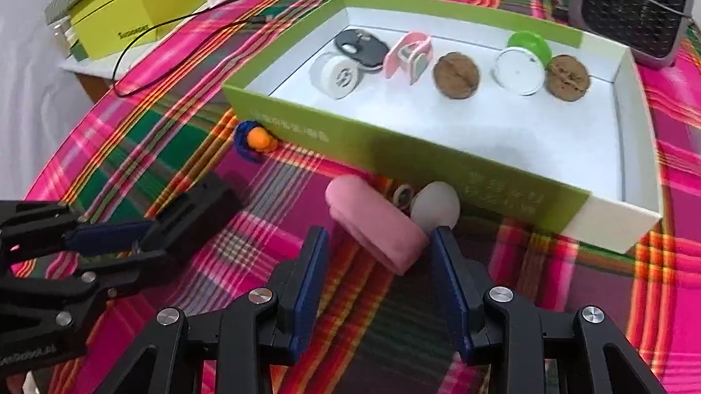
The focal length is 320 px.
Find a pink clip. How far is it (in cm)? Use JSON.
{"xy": [411, 55], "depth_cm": 20.2}
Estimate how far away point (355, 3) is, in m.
0.255
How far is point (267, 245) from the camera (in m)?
0.144
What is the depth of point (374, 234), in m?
0.119
